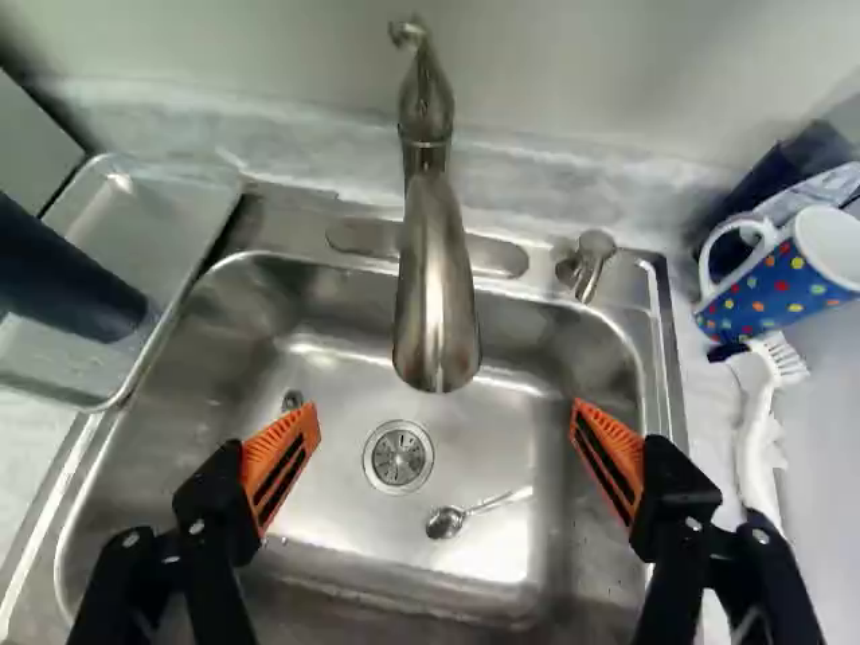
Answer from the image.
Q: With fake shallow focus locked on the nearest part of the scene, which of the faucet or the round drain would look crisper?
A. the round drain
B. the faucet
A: B.
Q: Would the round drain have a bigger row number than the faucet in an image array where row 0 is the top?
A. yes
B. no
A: A.
